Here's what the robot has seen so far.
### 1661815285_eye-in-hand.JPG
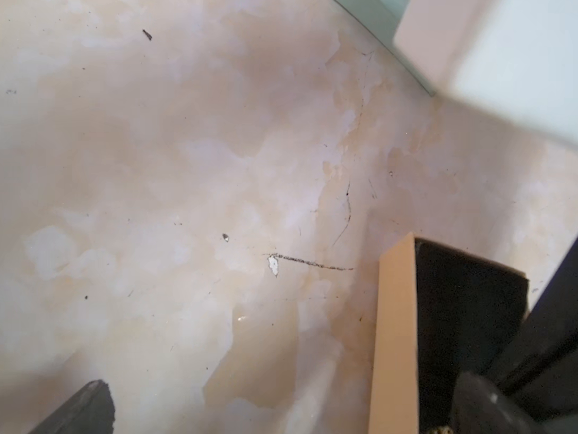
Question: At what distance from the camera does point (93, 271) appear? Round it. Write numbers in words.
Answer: Twelve centimetres.

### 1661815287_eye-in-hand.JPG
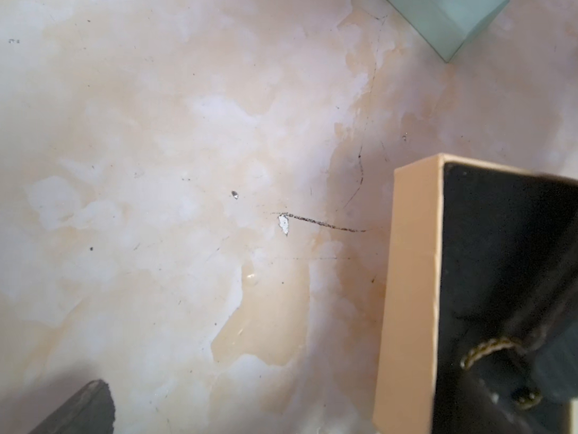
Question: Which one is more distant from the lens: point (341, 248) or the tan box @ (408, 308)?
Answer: Point (341, 248).

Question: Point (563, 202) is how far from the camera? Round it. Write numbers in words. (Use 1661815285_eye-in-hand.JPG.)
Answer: Twenty centimetres.

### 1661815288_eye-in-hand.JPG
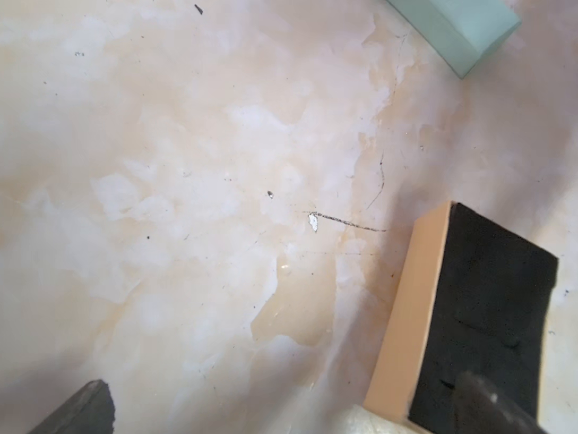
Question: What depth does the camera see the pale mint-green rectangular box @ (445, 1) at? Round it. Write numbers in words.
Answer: Twenty centimetres.

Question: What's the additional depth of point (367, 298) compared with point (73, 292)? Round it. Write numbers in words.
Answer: Three centimetres.

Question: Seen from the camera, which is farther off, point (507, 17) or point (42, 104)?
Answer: Point (507, 17).

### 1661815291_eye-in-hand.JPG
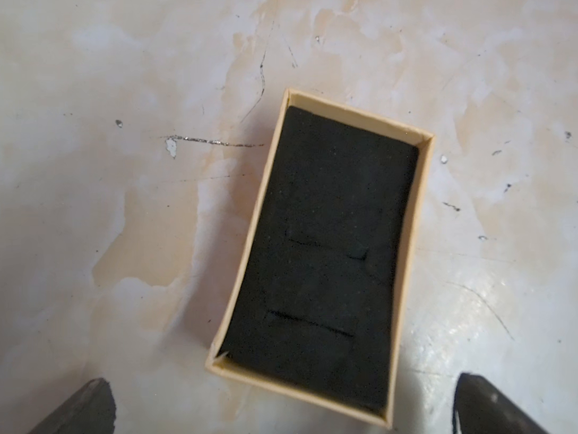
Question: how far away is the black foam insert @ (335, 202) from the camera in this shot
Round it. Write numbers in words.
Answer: Ten centimetres.

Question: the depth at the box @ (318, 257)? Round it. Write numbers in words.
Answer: Ten centimetres.

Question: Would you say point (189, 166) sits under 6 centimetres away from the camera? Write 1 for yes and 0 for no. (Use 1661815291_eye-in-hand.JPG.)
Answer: 0

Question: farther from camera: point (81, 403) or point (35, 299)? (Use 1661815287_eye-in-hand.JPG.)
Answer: Point (35, 299).

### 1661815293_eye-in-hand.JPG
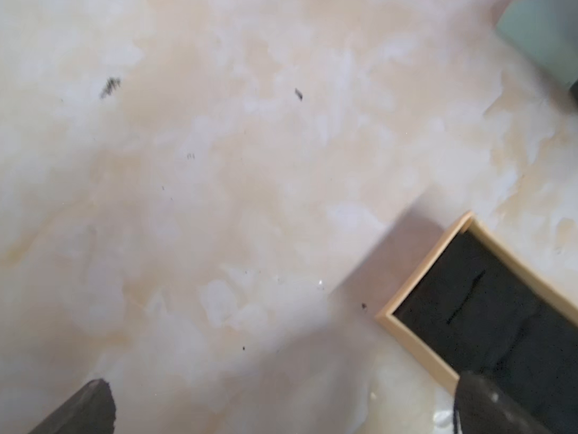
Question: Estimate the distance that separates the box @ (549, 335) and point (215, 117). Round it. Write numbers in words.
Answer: Sixteen centimetres.

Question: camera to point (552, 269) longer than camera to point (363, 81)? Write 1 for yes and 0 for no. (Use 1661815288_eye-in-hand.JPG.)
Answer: 0

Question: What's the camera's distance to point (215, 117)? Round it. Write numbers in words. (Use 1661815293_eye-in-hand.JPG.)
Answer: Seventeen centimetres.

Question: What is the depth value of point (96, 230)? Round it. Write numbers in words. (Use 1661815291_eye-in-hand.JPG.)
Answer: Twelve centimetres.

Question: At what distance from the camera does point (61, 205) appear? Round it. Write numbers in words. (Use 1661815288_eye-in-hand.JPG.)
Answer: Thirteen centimetres.

